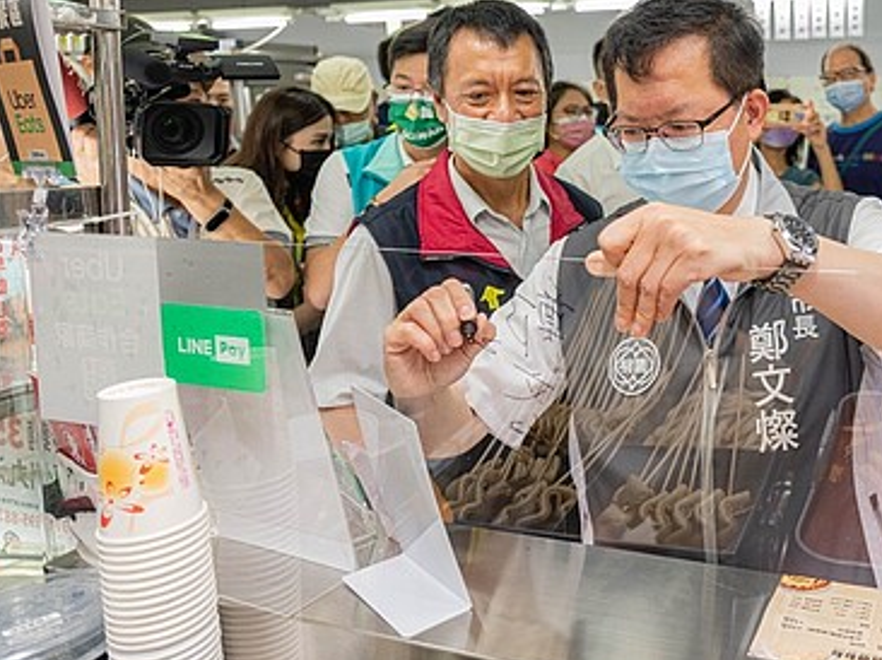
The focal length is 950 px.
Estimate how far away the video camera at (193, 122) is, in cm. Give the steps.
Edges: (123, 75), (280, 75)
Physical size ≈ 32.6 cm
Apparent size = 280 − 123 = 157 px
Depth = focal length × physical size / apparent size = 950 × 32.6 / 157 = 197.3 cm
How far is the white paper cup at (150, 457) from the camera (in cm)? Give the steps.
Edges: (148, 377), (148, 535)
Physical size ≈ 14.6 cm
Apparent size = 535 − 377 = 158 px
Depth = focal length × physical size / apparent size = 950 × 14.6 / 158 = 87.8 cm
